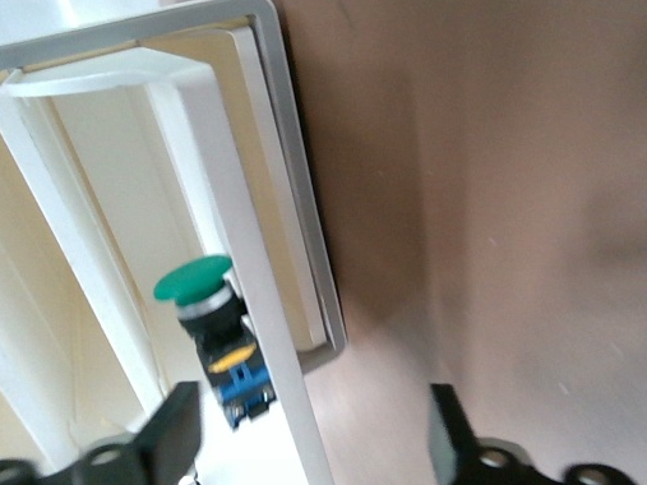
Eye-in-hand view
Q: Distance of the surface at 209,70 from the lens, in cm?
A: I'd say 14.7 cm.
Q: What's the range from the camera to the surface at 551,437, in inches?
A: I'd estimate 7.6 in.
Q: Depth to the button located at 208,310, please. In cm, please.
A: Maybe 24.5 cm.
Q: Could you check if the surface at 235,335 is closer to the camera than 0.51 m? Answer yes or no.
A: Yes.
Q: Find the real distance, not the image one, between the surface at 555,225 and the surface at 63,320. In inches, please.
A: They're about 17.3 in apart.
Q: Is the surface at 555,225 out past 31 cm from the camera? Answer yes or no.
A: No.
